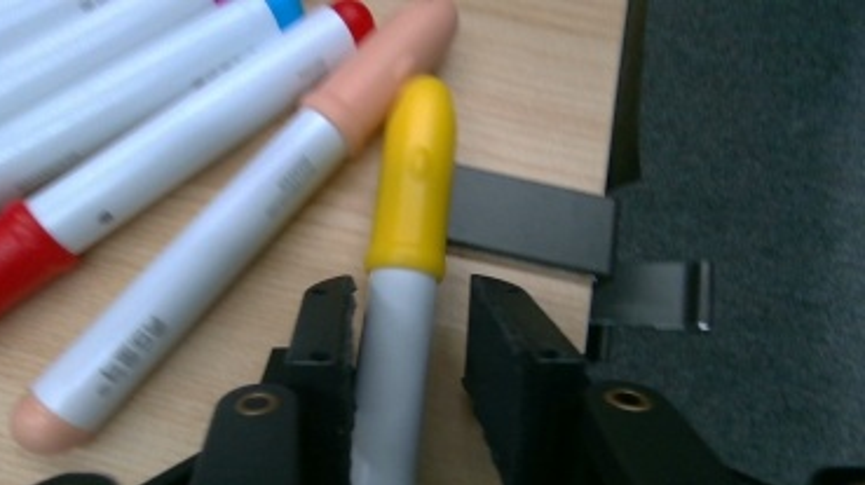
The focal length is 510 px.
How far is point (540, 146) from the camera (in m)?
0.130
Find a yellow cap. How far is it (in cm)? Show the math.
Position in the image: (418, 158)
Opposite edges: (383, 170), (451, 179)
Size in the image = √((451 - 383)² + (179 - 170)²) = 69 px
Real size ≈ 1.5 cm
Depth = focal length × real size / size in the image = 510 × 1.5 / 69 = 11.1 cm
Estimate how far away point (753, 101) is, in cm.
86.3
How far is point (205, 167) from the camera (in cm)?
12.5
